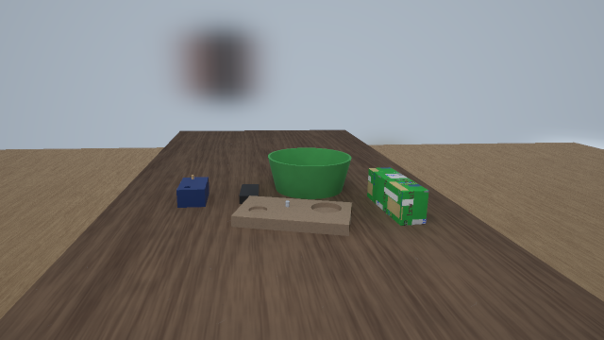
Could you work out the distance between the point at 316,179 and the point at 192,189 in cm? About 19.1 cm
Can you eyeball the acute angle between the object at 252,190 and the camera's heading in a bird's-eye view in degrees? About 4 degrees
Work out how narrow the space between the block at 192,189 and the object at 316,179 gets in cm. About 10.4 cm
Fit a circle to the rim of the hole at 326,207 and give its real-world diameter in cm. About 4.4 cm
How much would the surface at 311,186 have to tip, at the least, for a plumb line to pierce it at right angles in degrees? About 77 degrees
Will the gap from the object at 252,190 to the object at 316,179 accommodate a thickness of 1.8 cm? Yes
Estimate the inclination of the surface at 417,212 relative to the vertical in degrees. About 0 degrees
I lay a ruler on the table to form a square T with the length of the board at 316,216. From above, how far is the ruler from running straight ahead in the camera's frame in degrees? About 9 degrees
